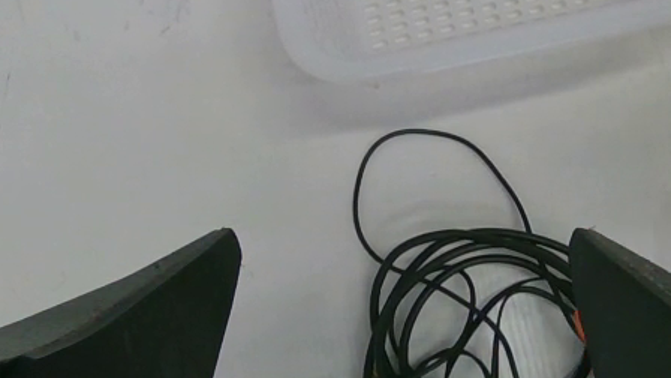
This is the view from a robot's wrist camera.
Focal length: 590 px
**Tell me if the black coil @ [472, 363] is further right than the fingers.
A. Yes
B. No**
A

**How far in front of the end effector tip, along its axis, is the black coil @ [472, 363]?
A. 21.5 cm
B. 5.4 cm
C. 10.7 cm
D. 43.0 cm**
B

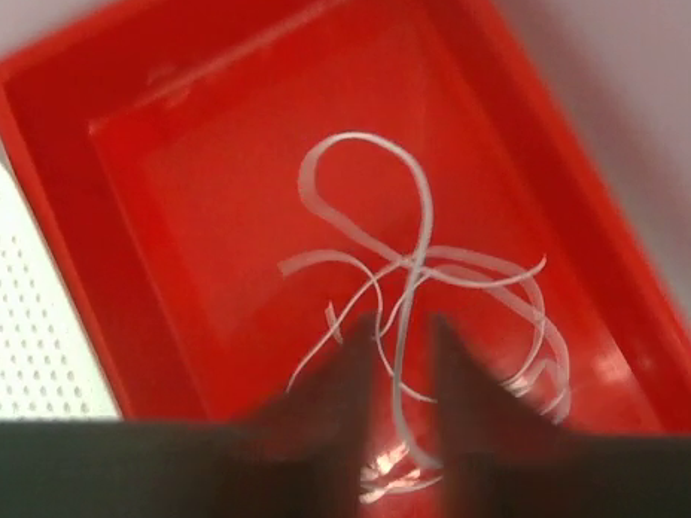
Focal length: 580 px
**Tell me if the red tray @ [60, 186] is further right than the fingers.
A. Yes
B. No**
B

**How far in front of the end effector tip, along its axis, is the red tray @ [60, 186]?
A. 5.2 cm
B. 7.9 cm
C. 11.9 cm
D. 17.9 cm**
D

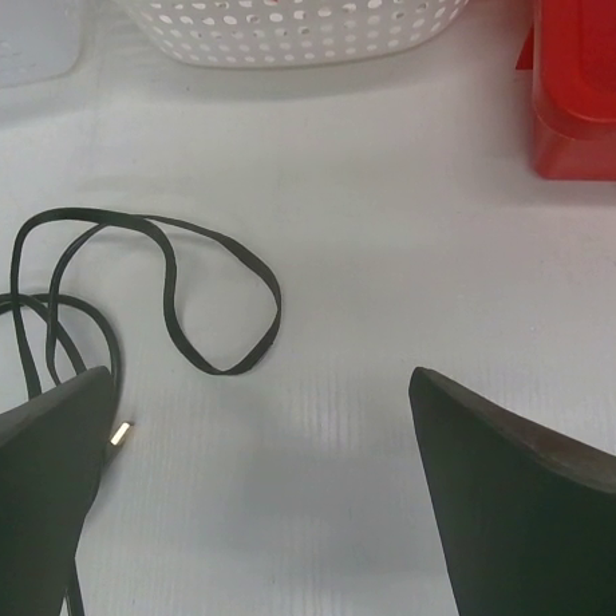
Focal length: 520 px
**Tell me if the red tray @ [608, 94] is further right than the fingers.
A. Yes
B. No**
A

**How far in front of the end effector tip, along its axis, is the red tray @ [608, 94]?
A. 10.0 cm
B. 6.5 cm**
A

